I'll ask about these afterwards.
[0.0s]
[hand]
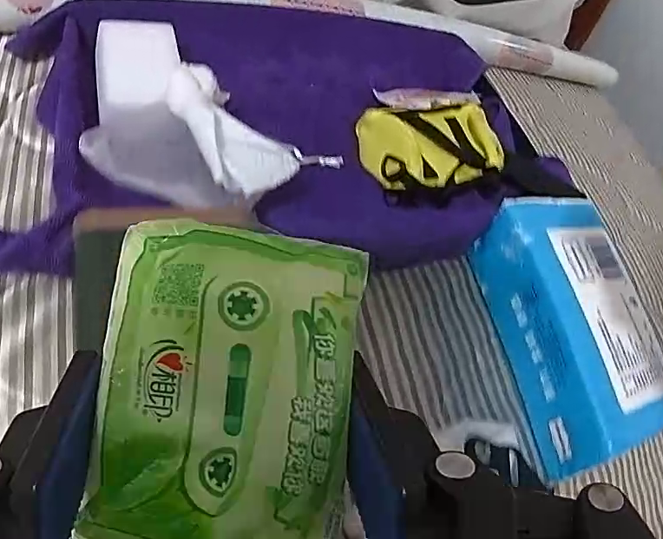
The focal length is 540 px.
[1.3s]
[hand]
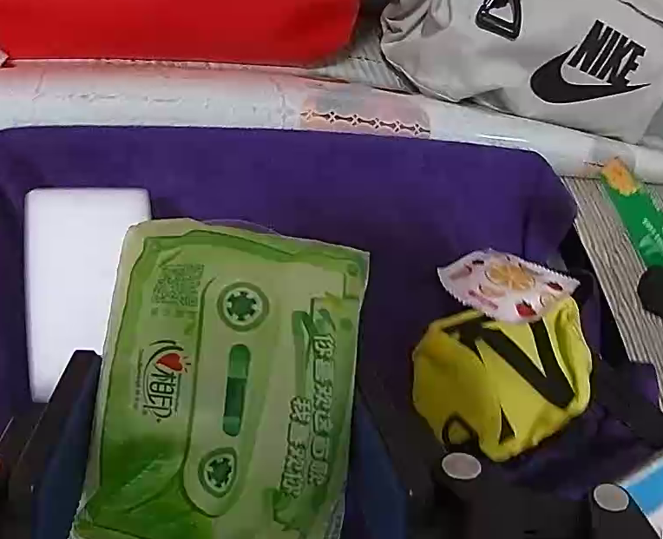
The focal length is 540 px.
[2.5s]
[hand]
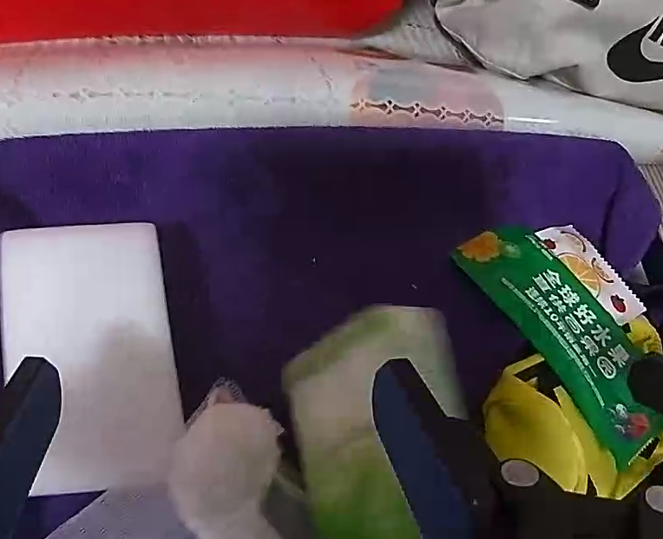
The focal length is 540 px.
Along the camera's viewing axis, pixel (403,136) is 21.6 cm out.
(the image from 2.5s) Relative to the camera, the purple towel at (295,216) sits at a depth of 20.6 cm.
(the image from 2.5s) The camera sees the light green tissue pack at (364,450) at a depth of 14.5 cm.
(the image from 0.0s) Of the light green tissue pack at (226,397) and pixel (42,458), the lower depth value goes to pixel (42,458).
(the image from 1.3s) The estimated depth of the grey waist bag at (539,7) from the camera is 31.5 cm.
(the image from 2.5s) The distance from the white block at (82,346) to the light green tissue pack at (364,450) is 8.5 cm.
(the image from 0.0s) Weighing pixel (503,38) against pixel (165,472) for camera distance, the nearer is pixel (165,472).
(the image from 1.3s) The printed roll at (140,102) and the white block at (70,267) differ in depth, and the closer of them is the white block.
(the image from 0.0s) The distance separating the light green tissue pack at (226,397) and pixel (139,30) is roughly 28.6 cm.
